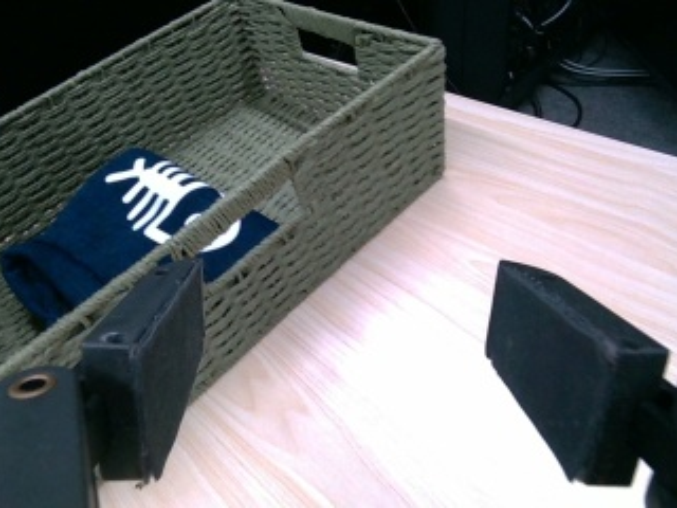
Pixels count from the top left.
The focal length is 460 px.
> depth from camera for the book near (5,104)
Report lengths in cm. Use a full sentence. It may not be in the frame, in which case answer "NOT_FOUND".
NOT_FOUND
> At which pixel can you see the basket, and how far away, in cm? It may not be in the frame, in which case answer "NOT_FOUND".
(362,136), 31.3 cm
